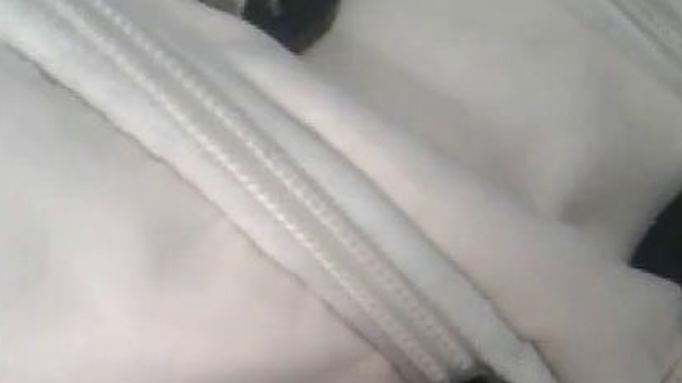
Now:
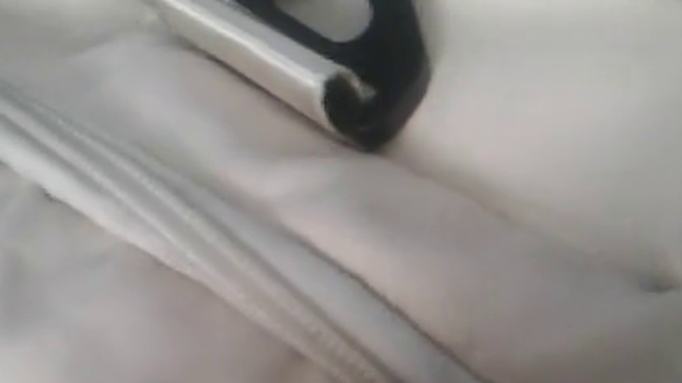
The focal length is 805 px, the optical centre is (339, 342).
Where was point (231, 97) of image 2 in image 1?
out of view
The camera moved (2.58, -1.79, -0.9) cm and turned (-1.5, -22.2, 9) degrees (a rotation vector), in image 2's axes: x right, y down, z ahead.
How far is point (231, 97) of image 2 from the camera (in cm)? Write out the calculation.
In image 1: out of view, so can't triangulate
Depth ≈ 13.5 cm
